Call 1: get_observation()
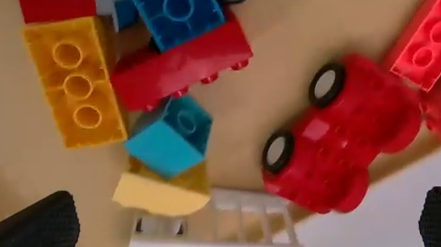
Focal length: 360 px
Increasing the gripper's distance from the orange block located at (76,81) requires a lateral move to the right.
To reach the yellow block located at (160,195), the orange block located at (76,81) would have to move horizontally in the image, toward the right.
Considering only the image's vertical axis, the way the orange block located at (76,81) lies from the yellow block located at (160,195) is up.
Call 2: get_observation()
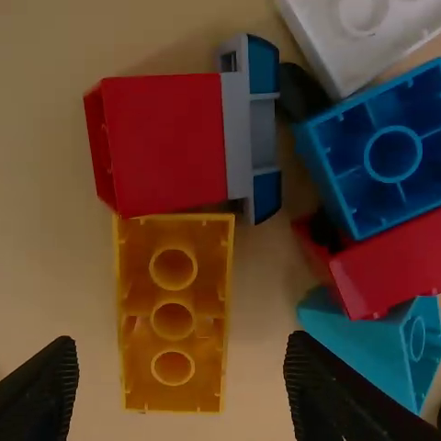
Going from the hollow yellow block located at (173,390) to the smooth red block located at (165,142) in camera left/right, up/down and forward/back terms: 0.0 inches to the left, 3.0 inches up and 1.1 inches back.
